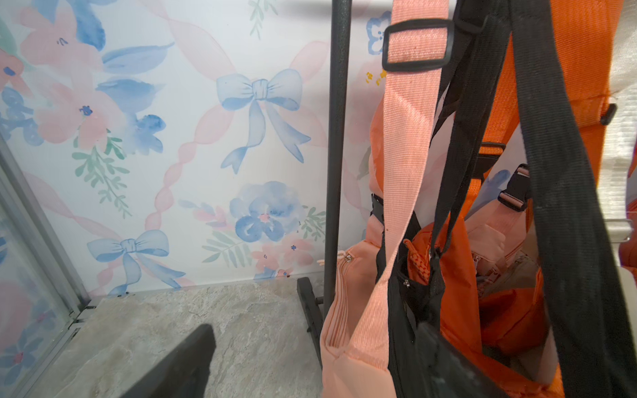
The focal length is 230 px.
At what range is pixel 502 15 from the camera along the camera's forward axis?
7.57 inches

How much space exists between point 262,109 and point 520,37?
0.343 metres

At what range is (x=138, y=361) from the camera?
354 millimetres

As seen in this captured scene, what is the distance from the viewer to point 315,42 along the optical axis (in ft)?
1.235

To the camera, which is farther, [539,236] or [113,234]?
[113,234]

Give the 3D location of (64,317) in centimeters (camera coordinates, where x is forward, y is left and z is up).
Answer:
(42.3, 48.5, -21.0)

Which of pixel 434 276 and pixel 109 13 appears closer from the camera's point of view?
pixel 434 276

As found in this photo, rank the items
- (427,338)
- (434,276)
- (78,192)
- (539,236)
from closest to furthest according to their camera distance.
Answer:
(427,338), (539,236), (434,276), (78,192)

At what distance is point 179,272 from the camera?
491 mm

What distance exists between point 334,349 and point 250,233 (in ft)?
1.072

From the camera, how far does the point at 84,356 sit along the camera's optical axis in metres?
0.357

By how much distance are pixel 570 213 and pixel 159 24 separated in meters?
0.481

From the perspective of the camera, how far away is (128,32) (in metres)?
0.322

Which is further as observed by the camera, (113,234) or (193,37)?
(113,234)

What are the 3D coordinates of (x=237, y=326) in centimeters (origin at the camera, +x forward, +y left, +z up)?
(41.3, 14.9, -22.0)

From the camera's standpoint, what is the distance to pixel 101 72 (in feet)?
1.087

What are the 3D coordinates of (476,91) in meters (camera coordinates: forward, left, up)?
(0.206, -0.140, 0.089)

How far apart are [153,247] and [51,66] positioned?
302mm

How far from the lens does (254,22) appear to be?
35.1cm

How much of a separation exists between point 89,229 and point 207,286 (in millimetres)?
237

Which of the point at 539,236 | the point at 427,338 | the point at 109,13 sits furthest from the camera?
the point at 109,13

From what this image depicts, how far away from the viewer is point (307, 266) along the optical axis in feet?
1.820

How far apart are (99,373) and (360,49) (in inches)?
25.06
